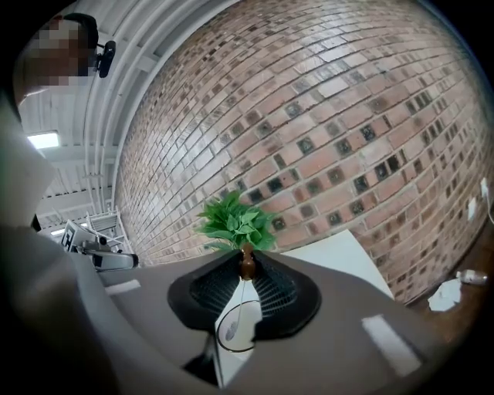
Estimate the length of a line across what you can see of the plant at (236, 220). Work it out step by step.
Real span ≈ 16.8 cm
Opposite edges: (208, 220), (270, 220)
Span in the image = 270 − 208 = 62 px
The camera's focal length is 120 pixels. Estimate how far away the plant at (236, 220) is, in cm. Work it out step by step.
Distance = focal length × real span / span in the image = 120 × 16.8 / 62 = 32.5 cm
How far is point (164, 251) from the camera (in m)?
0.793
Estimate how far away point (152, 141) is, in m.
0.647
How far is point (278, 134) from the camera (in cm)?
33.5
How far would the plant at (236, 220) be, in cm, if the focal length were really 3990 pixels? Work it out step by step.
Distance = focal length × real span / span in the image = 3990 × 16.8 / 62 = 1081.2 cm
